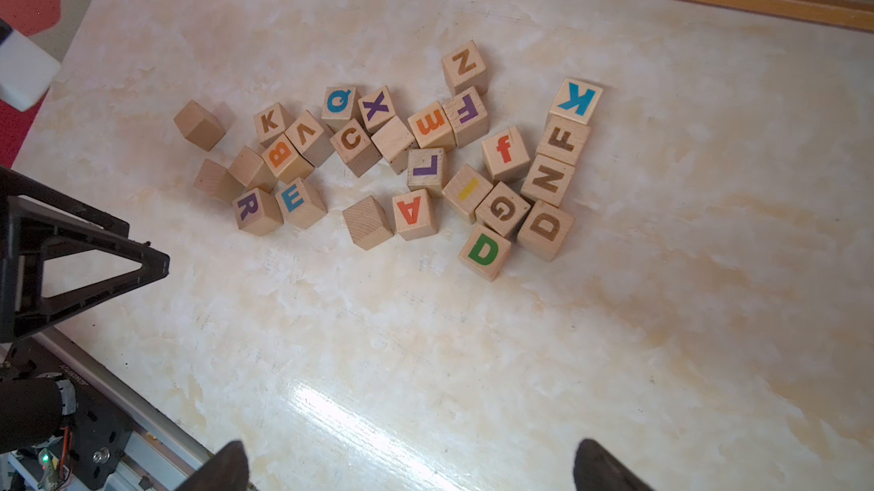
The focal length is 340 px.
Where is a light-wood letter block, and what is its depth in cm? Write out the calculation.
Pixel: (541, 235)
Edge pixels: (526, 219), (563, 241)
Size in pixels = sqrt((563 - 526)**2 + (241 - 219)**2) = 43 px
True size ~ 2.9 cm
Depth = focal length * true size / size in pixels = 340 * 2.9 / 43 = 22.9 cm
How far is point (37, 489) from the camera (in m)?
0.36
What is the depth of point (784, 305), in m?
0.23
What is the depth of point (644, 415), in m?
0.24
